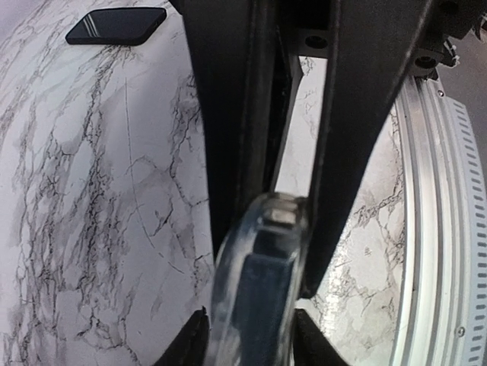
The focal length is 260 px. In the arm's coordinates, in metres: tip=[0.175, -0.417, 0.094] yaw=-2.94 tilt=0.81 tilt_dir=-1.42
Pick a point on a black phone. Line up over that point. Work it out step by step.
Black phone: pixel (116, 26)
Where the gripper would land: (245, 306)
Error right in the picture ≈ -0.172 m
Error up in the picture ≈ 0.318 m
Picture right, in the arm's axes = (cos(yaw), sin(yaw)) = (cos(-2.94), sin(-2.94)) = (-0.980, -0.200)
Picture up, in the arm's axes = (-sin(yaw), cos(yaw)) = (0.200, -0.980)
Move = error right × picture right + error up × picture up = -0.172 × (-0.980, -0.200) + 0.318 × (0.200, -0.980) = (0.232, -0.277) m
Goal = tip + move = (0.175, -0.417) + (0.232, -0.277) = (0.407, -0.694) m
Distance to move = √(0.232² + (-0.277)²) = 0.361 m
Lined up before the move (within 0.02 m)? 0.361 ≥ 0.02, so no
